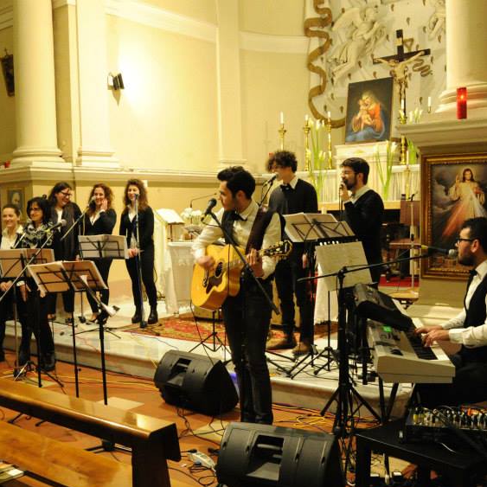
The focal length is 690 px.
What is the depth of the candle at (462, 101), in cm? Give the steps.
Edge pixels: (461, 86), (461, 119)
Actual size ≈ 26.0 cm
Size in the image = 119 - 86 = 33 px
Distance from the camera = focal length · actual size / size in the image = 690 · 26.0 / 33 = 543.6 cm
